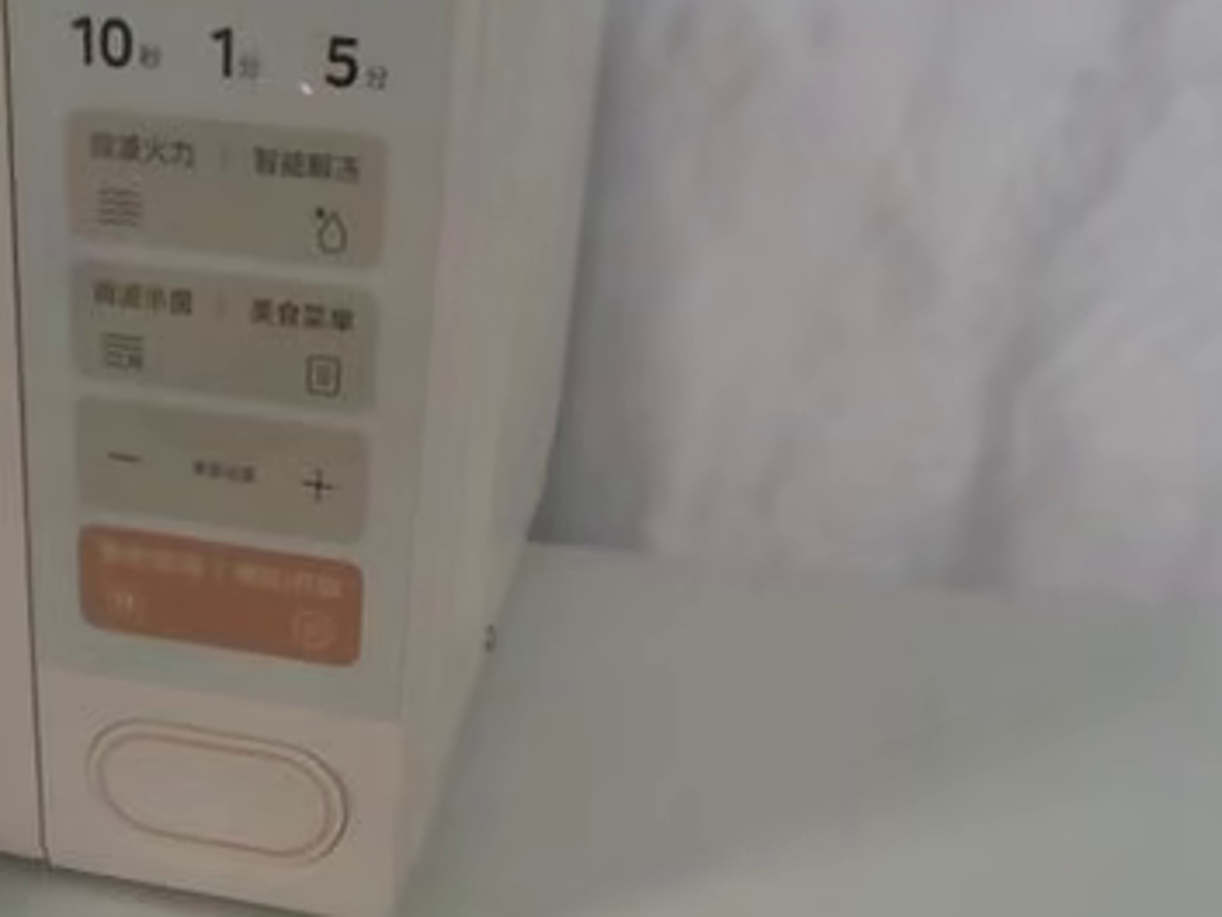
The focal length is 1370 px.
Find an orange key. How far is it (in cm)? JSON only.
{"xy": [216, 595], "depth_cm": 27.2}
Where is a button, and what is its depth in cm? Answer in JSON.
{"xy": [216, 790], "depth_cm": 29.2}
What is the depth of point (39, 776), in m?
0.300
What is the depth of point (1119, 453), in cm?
57.2
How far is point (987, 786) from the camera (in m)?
0.400
